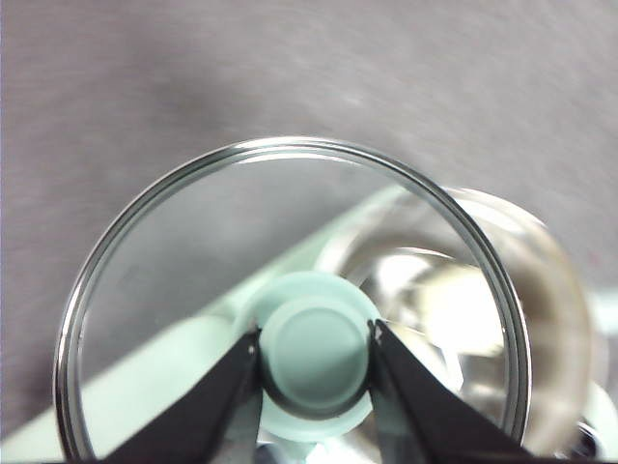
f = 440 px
* **straight-line distance pixel column 561, row 240 to the green knob near column 316, row 353 (centimeters):** 37.2
* **the green knob near column 316, row 353 depth (from camera) (centimeters):** 10.6
* **which farther pixel column 160, row 218 vs pixel column 475, row 420:** pixel column 160, row 218
